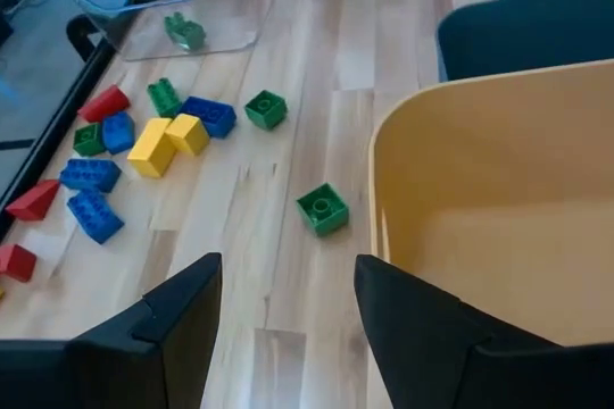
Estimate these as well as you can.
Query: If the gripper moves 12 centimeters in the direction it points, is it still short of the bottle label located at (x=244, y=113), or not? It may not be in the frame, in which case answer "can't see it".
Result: can't see it
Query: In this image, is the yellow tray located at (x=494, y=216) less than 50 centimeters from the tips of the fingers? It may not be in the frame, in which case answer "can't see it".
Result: yes
